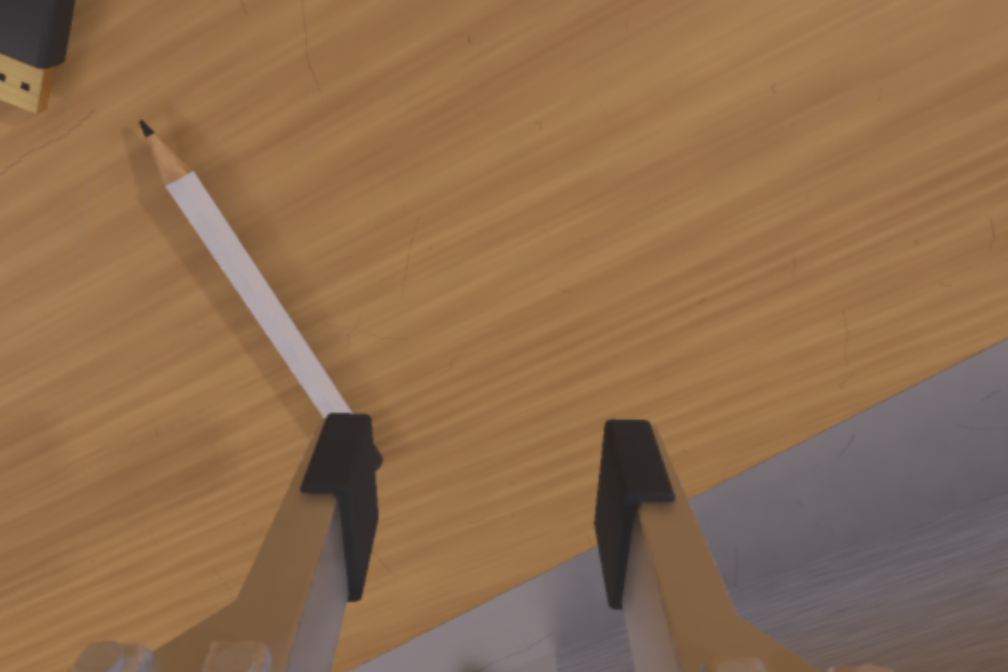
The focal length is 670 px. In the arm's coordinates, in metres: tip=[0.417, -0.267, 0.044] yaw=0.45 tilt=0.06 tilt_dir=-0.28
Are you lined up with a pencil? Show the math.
Pencil: at (246, 277)
Going straight down, the gripper lands at: (479, 287)
Gap right in the picture ≈ -0.062 m
Gap up in the picture ≈ 0.008 m
Picture right, in the arm's axes = (cos(yaw), sin(yaw)) = (cos(0.45), sin(0.45)) = (0.900, 0.435)
Picture up, in the arm's axes = (-sin(yaw), cos(yaw)) = (-0.435, 0.900)
Move = gap right × picture right + gap up × picture up = -0.062 × (0.900, 0.435) + 0.008 × (-0.435, 0.900) = (-0.059, -0.020) m
Goal = tip + move = (0.417, -0.267) + (-0.059, -0.020) = (0.358, -0.287) m
Length of the move = √((-0.059)² + (-0.020)²) = 0.062 m
Lined up (within 0.02 m)? 0.062 ≥ 0.02, so no
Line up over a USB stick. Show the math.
USB stick: at (28, 9)
Going straight down, the gripper lands at: (479, 287)
Gap right in the picture ≈ -0.098 m
Gap up in the picture ≈ 0.074 m
Picture right, in the arm's axes = (cos(yaw), sin(yaw)) = (cos(0.45), sin(0.45)) = (0.900, 0.435)
Picture up, in the arm's axes = (-sin(yaw), cos(yaw)) = (-0.435, 0.900)
Move = gap right × picture right + gap up × picture up = -0.098 × (0.900, 0.435) + 0.074 × (-0.435, 0.900) = (-0.120, 0.024) m
Goal = tip + move = (0.417, -0.267) + (-0.120, 0.024) = (0.297, -0.243) m
Length of the move = √((-0.120)² + 0.024²) = 0.122 m
Lined up before moving (within 0.02 m)? 0.122 ≥ 0.02, so no
